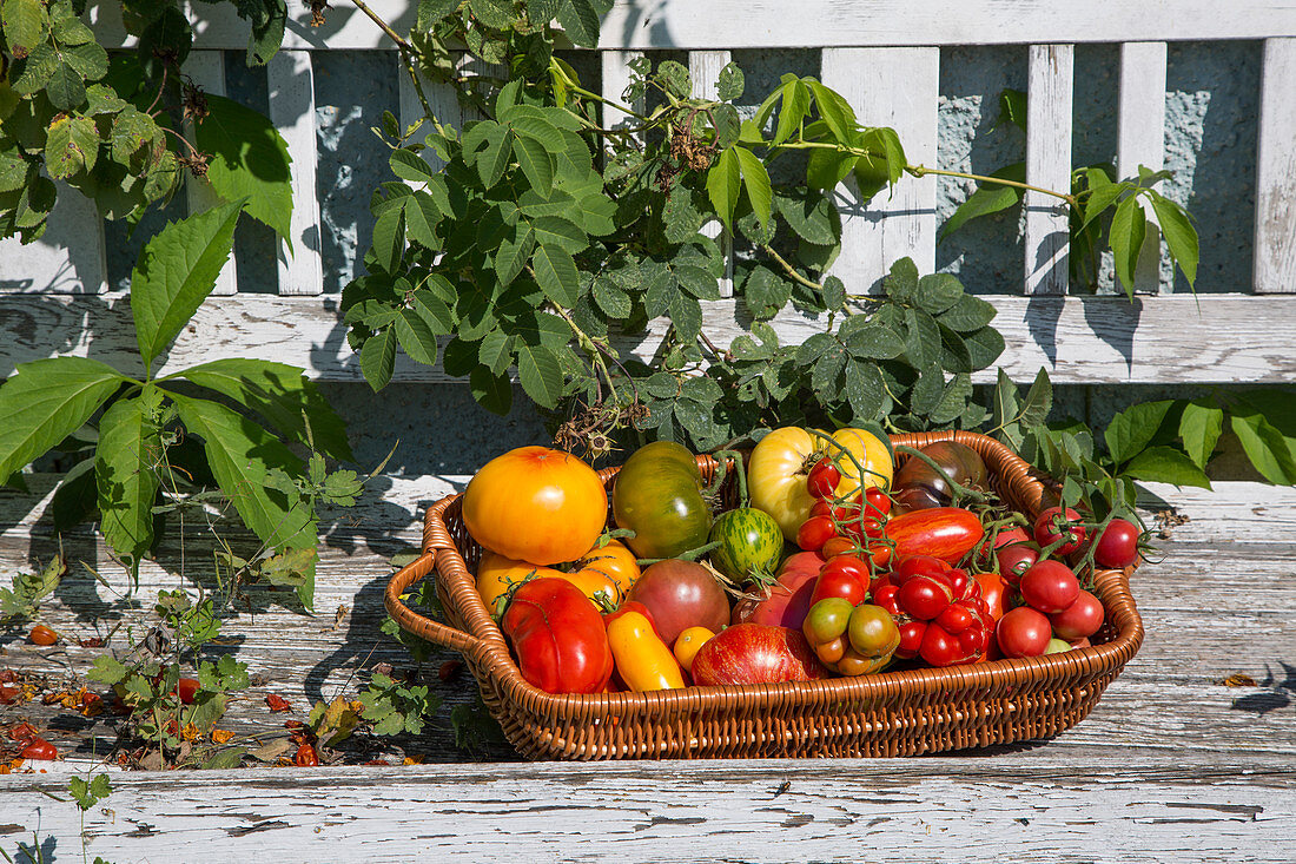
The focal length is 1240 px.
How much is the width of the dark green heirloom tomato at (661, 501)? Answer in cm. ~7.4cm
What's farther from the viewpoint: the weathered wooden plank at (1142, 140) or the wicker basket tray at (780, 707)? The weathered wooden plank
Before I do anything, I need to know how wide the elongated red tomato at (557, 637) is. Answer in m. ~0.069m
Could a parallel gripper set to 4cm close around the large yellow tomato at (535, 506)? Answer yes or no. No
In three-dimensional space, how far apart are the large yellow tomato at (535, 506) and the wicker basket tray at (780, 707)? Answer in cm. ~19.0cm
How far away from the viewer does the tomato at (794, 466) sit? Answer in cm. ~82.7cm
